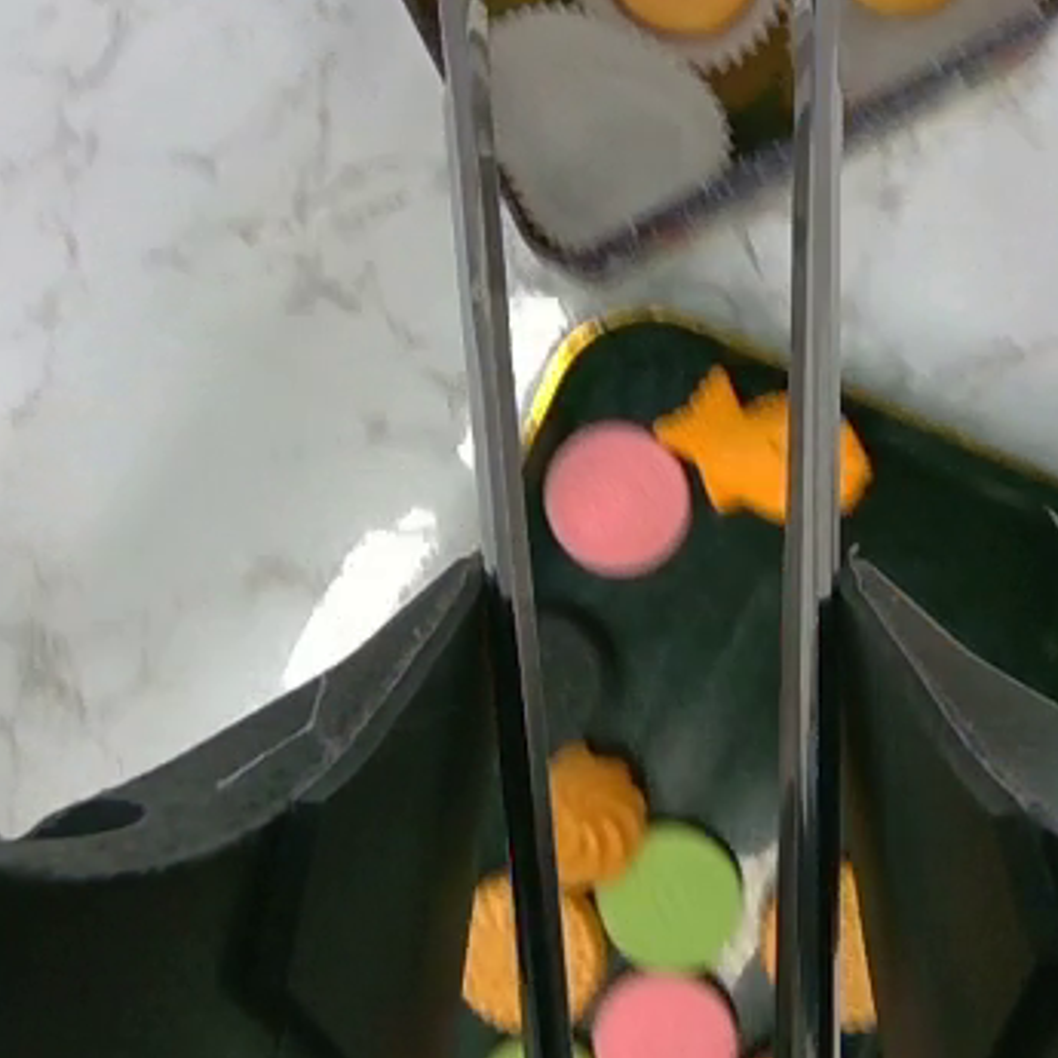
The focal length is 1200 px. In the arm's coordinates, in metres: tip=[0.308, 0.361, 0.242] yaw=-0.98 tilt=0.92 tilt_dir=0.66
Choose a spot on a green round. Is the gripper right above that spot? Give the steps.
Green round: at (670, 912)
Going straight down, the gripper lands at: (737, 523)
Error right in the picture ~ -0.021 m
Error up in the picture ~ -0.118 m
Picture right, in the arm's axes = (cos(yaw), sin(yaw)) = (cos(-0.98), sin(-0.98)) = (0.557, -0.830)
Picture up, in the arm's axes = (-sin(yaw), cos(yaw)) = (0.830, 0.557)
Move = error right * picture right + error up * picture up = -0.021 * (0.557, -0.830) + (-0.118) * (0.830, 0.557) = (-0.110, -0.048) m
Target = tip + move = (0.308, 0.361) + (-0.110, -0.048) = (0.198, 0.313) m
Distance to move = sqrt((-0.110)**2 + (-0.048)**2) = 0.120 m
Lined up (within 0.02 m)? 0.120 >= 0.02, so no
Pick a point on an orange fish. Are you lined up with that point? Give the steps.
Orange fish: at (737, 443)
Going straight down, the gripper lands at: (737, 523)
Error right in the picture ~ 0.000 m
Error up in the picture ~ 0.024 m
Picture right, in the arm's axes = (cos(yaw), sin(yaw)) = (cos(-0.98), sin(-0.98)) = (0.557, -0.830)
Picture up, in the arm's axes = (-sin(yaw), cos(yaw)) = (0.830, 0.557)
Move = error right * picture right + error up * picture up = 0.000 * (0.557, -0.830) + 0.024 * (0.830, 0.557) = (0.020, 0.013) m
Target = tip + move = (0.308, 0.361) + (0.020, 0.013) = (0.328, 0.374) m
Distance to move = sqrt(0.020**2 + 0.013**2) = 0.024 m
Lined up (within 0.02 m)? 0.024 >= 0.02, so no
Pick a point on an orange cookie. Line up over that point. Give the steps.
Orange cookie: at (596, 795)
Going straight down, the gripper lands at: (737, 523)
Error right in the picture ~ -0.042 m
Error up in the picture ~ -0.081 m
Picture right, in the arm's axes = (cos(yaw), sin(yaw)) = (cos(-0.98), sin(-0.98)) = (0.557, -0.830)
Picture up, in the arm's axes = (-sin(yaw), cos(yaw)) = (0.830, 0.557)
Move = error right * picture right + error up * picture up = -0.042 * (0.557, -0.830) + (-0.081) * (0.830, 0.557) = (-0.091, -0.010) m
Target = tip + move = (0.308, 0.361) + (-0.091, -0.010) = (0.217, 0.351) m
Distance to move = sqrt((-0.091)**2 + (-0.010)**2) = 0.092 m
Lined up already (within 0.02 m)? 0.092 >= 0.02, so no
